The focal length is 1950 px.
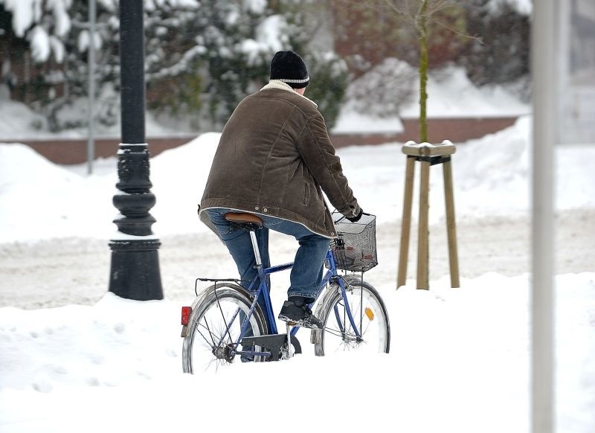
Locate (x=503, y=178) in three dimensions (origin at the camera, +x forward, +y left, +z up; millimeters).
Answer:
(30406, -3207, 586)

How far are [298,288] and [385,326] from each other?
1310 millimetres

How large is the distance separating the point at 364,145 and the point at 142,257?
29.6 meters

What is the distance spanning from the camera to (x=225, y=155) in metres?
9.05

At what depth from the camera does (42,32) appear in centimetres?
3759

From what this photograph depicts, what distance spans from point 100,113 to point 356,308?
30370mm

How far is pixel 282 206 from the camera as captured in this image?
8.91 m

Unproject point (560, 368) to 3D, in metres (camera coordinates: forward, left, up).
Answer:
(9.34, -1.26, -0.73)

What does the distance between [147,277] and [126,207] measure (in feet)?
1.58

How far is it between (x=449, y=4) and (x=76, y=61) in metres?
26.3

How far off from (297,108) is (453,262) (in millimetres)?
5276

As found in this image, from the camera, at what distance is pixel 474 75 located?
49437 millimetres

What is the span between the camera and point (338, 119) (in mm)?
42344

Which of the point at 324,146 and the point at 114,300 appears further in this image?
the point at 114,300

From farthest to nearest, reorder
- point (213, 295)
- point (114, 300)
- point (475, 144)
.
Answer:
point (475, 144), point (114, 300), point (213, 295)

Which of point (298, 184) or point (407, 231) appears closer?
point (298, 184)

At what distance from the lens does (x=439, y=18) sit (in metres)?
44.6

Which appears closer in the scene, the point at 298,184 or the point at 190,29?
the point at 298,184

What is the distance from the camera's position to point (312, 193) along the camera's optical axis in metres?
9.18

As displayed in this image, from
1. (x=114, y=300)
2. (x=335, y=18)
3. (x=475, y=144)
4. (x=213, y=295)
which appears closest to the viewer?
(x=213, y=295)

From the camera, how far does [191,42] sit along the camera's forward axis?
1596 inches

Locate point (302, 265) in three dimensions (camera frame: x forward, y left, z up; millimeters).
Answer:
(9352, -23, -234)

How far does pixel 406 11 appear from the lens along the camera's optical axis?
13.8 m
